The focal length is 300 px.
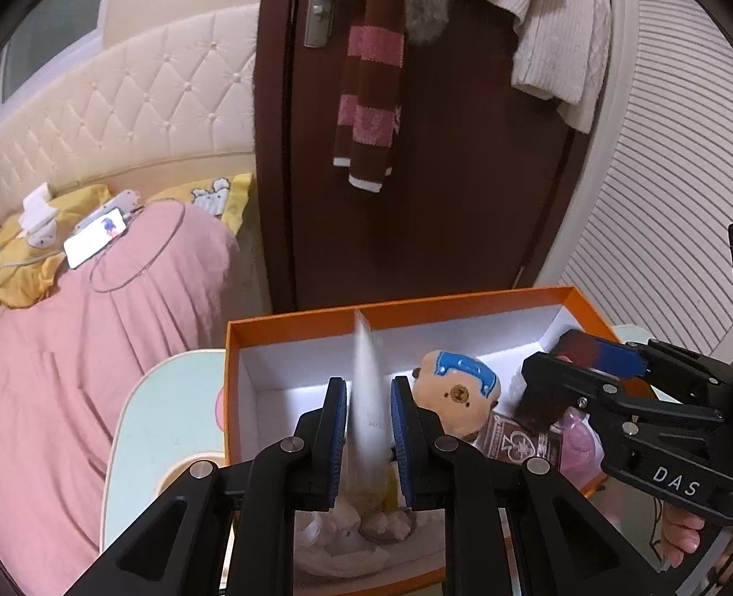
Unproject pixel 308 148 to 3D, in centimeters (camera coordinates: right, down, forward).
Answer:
(-12.2, -31.4, 56.4)

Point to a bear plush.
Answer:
(458,392)

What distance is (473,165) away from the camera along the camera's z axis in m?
0.607

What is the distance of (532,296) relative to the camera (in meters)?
0.179

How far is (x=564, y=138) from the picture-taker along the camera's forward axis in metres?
0.551

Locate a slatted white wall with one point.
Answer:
[670,198]

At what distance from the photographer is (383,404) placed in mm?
117

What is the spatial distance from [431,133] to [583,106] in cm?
36.0

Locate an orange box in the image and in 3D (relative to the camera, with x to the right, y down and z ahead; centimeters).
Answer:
[301,319], at (-3.1, 1.0, 14.2)

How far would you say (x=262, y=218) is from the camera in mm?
645

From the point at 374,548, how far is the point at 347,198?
644 mm

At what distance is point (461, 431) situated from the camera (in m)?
0.150

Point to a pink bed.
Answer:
(101, 344)

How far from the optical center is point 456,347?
19.1 centimetres

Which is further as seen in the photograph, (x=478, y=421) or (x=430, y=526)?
(x=478, y=421)

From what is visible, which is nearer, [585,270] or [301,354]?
[301,354]

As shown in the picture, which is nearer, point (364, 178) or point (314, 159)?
point (364, 178)

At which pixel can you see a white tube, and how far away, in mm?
[366,397], 116 mm

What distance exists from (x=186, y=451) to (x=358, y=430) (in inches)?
4.56

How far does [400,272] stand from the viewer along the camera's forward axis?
80.3 centimetres

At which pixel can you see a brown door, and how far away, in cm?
(441, 173), 62.0 cm

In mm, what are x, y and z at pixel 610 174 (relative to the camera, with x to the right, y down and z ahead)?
(619, -324, 526)

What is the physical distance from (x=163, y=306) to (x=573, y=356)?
43.3 cm
